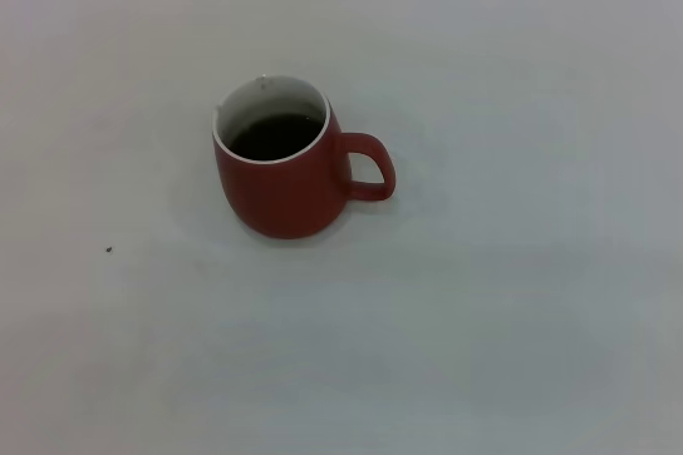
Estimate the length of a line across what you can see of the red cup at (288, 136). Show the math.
True size ≈ 11.3 cm
Opposite edges: (260, 78), (330, 222)
Apparent size = √((330 − 260)² + (222 − 78)²) = 160 px
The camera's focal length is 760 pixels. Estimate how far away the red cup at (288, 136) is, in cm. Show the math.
Depth = focal length × true size ÷ apparent size = 760 × 11.3 ÷ 160 = 53.7 cm
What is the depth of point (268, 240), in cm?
55.8
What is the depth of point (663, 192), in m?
0.564
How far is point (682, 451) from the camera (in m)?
0.473
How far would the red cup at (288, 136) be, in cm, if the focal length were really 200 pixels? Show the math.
Depth = focal length × true size ÷ apparent size = 200 × 11.3 ÷ 160 = 14.1 cm
